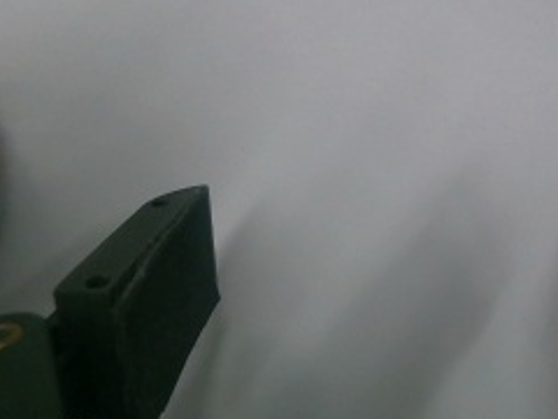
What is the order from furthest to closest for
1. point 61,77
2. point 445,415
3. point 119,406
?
point 61,77 > point 445,415 > point 119,406

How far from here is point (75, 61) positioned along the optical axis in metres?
0.133

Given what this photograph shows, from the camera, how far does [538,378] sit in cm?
11.0

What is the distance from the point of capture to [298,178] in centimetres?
12.4

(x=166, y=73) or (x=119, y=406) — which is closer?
(x=119, y=406)

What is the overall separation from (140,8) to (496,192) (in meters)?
0.106

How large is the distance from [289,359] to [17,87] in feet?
0.304

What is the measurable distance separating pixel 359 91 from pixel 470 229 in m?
0.046

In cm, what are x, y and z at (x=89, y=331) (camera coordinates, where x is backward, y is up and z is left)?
(-6.9, -1.5, 2.4)

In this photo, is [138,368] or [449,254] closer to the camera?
[138,368]

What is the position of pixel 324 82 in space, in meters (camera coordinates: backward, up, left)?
(-0.133, 0.034, -0.012)

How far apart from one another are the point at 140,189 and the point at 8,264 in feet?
0.102

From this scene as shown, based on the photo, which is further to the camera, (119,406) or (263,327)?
(263,327)

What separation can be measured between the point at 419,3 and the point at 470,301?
8.6 centimetres

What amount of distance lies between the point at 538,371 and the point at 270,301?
63mm

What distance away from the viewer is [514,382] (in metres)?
0.110

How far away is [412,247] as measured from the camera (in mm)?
119

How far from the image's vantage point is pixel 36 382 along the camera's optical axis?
6.1cm

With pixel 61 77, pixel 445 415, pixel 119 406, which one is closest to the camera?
pixel 119 406

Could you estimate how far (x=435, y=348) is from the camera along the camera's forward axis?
112 millimetres

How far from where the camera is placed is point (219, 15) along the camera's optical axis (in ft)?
0.454

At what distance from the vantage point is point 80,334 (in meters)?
0.069

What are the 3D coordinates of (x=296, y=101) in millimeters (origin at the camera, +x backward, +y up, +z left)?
(-131, 28, -5)
